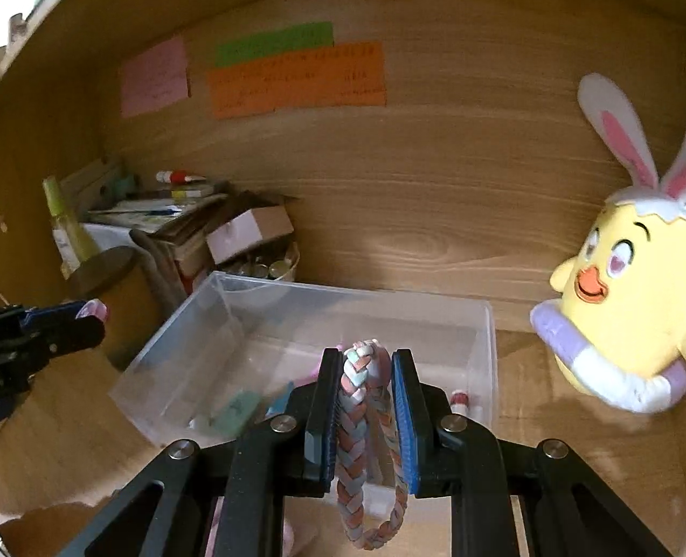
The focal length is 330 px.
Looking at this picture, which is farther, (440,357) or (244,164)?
(244,164)

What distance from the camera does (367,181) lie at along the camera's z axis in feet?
1.10

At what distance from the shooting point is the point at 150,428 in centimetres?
21.8

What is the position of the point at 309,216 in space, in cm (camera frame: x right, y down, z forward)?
(-4.0, -7.2, 37.9)

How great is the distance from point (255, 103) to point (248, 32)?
3.35 inches

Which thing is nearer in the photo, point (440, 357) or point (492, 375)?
point (492, 375)

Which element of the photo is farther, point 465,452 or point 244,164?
point 244,164

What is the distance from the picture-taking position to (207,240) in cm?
34.7

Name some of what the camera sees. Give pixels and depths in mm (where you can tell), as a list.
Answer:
- braided pastel band (357, 416)
- yellow chick plush (638, 292): 160 mm

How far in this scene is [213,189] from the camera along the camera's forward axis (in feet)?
1.20

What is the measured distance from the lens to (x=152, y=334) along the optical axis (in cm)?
31.3

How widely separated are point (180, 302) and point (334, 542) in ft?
1.01

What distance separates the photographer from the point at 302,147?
336 millimetres

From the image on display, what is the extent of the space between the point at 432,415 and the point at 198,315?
0.872 feet

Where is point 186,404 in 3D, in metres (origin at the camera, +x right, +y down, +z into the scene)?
(-0.144, 0.114, 0.264)

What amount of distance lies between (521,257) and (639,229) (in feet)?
0.52

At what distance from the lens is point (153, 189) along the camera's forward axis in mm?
432

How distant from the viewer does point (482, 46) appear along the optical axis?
0.724 feet
